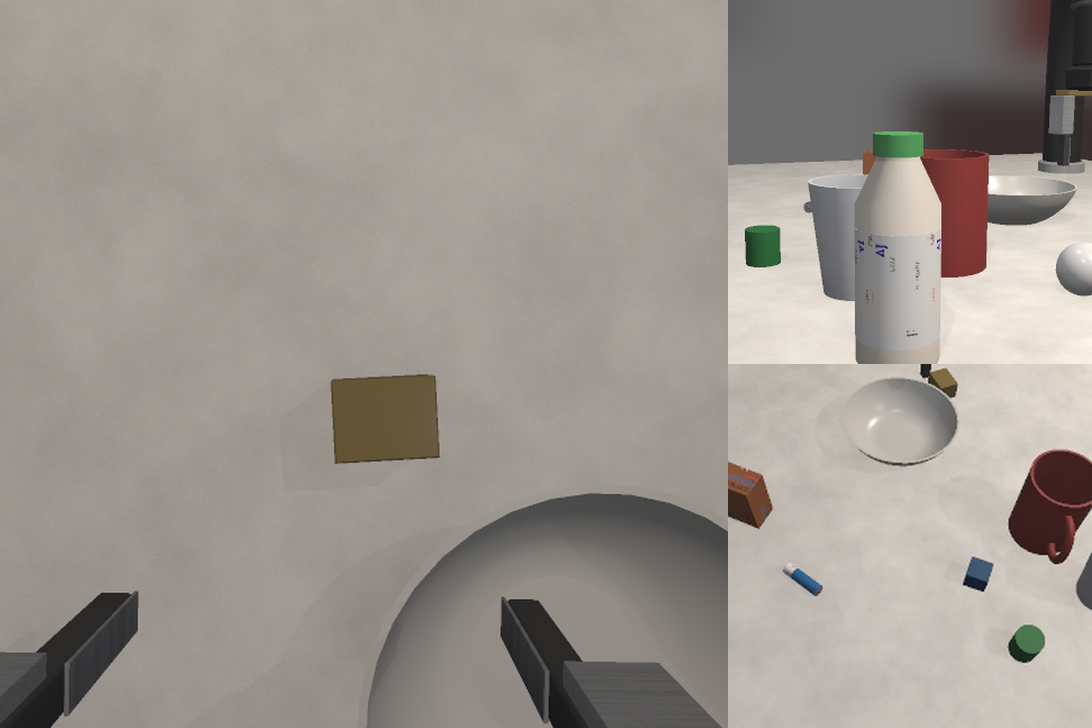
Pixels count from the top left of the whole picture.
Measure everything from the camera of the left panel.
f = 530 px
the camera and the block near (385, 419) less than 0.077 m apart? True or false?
false
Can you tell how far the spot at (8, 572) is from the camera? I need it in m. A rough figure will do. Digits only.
0.21
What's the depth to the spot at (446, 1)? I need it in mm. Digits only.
217
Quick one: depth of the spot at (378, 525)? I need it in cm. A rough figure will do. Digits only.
22
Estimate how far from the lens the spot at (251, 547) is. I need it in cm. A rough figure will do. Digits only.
21
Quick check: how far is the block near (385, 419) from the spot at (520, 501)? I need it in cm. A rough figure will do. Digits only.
5
